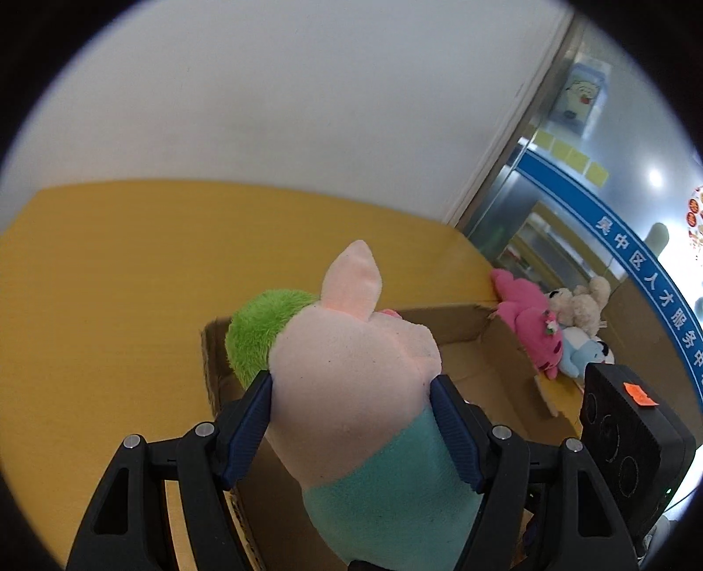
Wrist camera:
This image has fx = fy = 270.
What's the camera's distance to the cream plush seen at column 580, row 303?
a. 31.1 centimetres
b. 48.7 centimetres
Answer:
b
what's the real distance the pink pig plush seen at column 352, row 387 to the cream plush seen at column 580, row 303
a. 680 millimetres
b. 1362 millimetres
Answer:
a
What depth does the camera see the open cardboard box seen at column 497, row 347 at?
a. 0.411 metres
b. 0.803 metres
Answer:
a
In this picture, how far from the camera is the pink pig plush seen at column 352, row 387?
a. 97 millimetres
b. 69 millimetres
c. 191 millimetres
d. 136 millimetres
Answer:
a
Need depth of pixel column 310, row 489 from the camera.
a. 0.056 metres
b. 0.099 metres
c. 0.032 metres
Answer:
b
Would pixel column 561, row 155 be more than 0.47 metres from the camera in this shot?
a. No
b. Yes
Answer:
b
